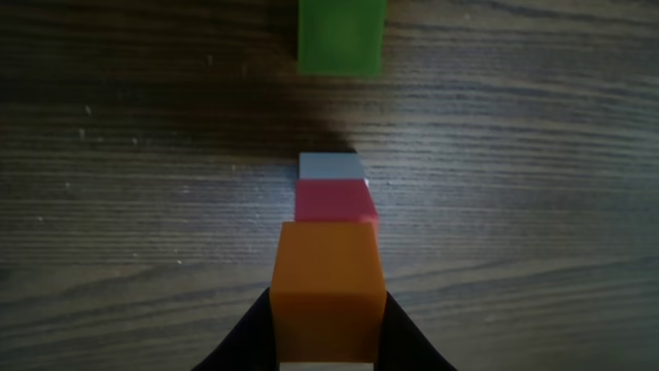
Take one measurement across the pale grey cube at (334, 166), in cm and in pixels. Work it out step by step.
Physical span ≈ 2.5 cm
Opposite edges: (299, 166), (361, 166)
Span in the image = 361 - 299 = 62 px
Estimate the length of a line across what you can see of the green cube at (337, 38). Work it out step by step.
Physical span ≈ 2.6 cm
Opposite edges: (298, 38), (382, 38)
Span in the image = 382 - 298 = 84 px
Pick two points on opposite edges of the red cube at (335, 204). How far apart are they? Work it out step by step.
Physical span ≈ 2.6 cm
Opposite edges: (295, 202), (373, 206)
Span in the image = √((373 - 295)² + (206 - 202)²) = 78 px
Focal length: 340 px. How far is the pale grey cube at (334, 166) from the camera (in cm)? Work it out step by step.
Depth = focal length × physical span / span in the image = 340 × 2.5 / 62 = 13.7 cm
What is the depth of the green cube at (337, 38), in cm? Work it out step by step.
Depth = focal length × physical span / span in the image = 340 × 2.6 / 84 = 10.5 cm
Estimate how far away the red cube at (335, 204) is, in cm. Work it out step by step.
Depth = focal length × physical span / span in the image = 340 × 2.6 / 78 = 11.3 cm
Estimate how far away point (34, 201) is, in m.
0.148
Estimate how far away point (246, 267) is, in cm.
17.2
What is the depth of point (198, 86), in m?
0.131
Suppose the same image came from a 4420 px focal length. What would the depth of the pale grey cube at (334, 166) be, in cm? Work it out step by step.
Depth = focal length × physical span / span in the image = 4420 × 2.5 / 62 = 178.2 cm
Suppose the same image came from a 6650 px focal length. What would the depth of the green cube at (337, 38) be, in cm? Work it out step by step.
Depth = focal length × physical span / span in the image = 6650 × 2.6 / 84 = 205.8 cm
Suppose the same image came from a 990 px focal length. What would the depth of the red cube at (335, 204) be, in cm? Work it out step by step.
Depth = focal length × physical span / span in the image = 990 × 2.6 / 78 = 33.0 cm
